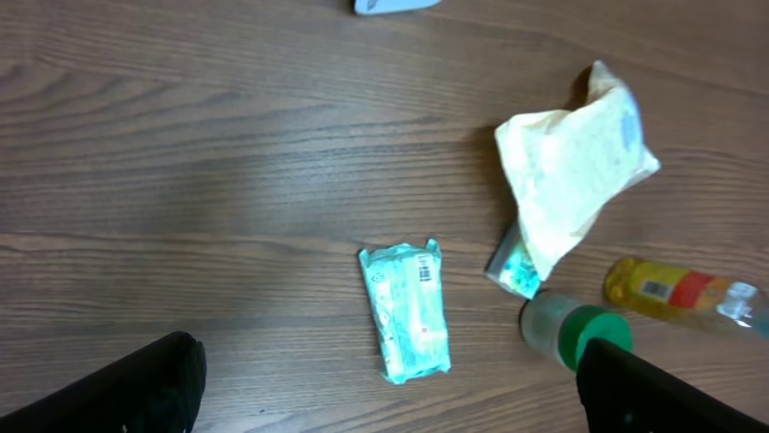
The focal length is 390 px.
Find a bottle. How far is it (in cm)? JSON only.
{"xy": [695, 300], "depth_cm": 36.9}
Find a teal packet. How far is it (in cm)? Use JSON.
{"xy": [401, 268], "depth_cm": 35.6}
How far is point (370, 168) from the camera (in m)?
0.363
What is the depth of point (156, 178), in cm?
30.9
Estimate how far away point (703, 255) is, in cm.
51.0
